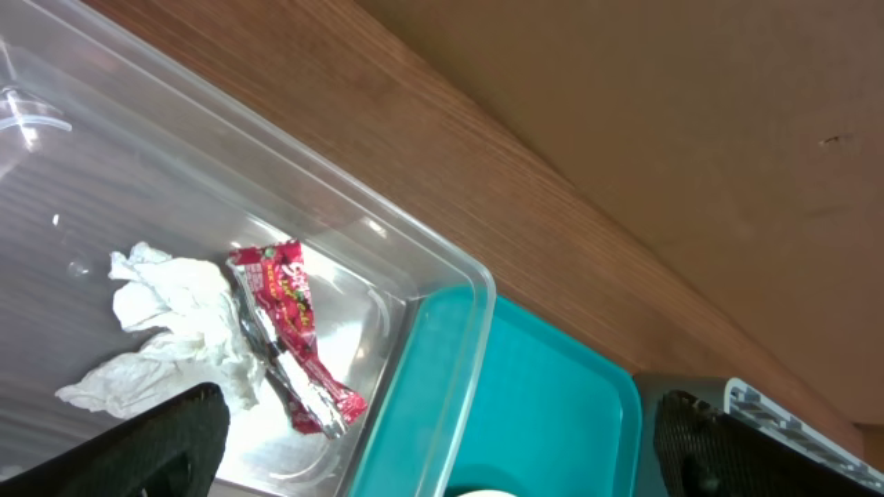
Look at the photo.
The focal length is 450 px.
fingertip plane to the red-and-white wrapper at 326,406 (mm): 138
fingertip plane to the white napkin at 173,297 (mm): 158
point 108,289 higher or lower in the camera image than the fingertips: higher
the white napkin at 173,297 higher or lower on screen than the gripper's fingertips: higher
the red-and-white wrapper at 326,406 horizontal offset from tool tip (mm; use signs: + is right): -73
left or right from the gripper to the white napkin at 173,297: left
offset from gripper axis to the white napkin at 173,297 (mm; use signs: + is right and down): (-162, 72)
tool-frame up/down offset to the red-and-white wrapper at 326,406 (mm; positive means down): 140
